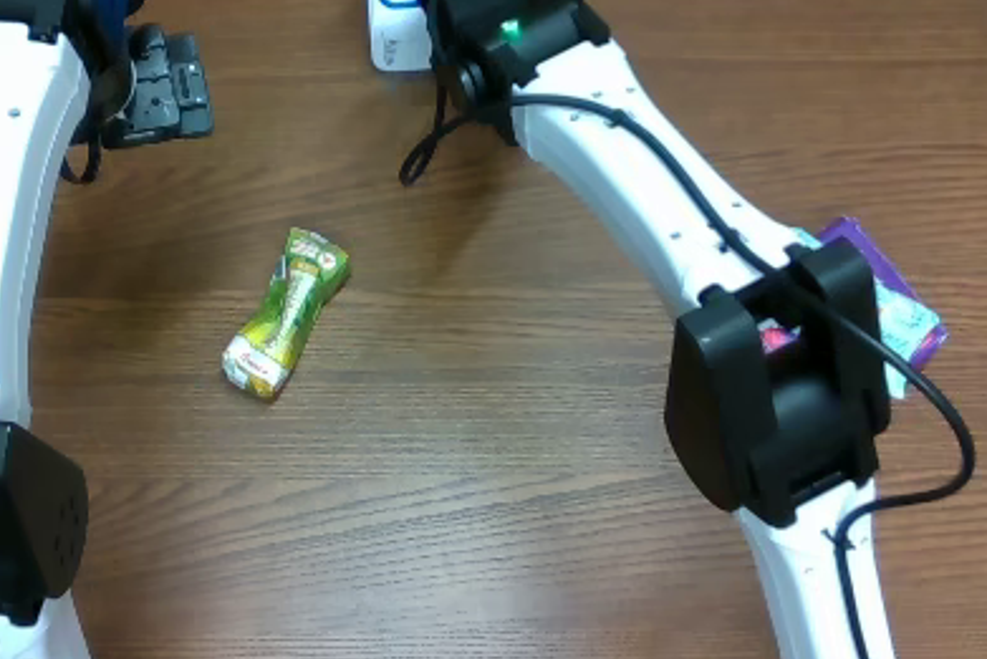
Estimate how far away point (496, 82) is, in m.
0.646
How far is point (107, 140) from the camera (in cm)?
69.7
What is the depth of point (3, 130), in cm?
49.2
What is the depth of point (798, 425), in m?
0.559
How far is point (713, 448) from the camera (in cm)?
56.0
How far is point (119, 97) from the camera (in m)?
0.653
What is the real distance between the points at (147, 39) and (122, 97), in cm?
6.5
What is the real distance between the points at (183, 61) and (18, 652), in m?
0.369
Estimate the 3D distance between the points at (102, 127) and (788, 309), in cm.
39.7
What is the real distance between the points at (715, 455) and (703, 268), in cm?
9.2
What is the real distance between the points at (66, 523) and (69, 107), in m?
0.189
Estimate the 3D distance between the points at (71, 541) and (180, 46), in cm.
34.3
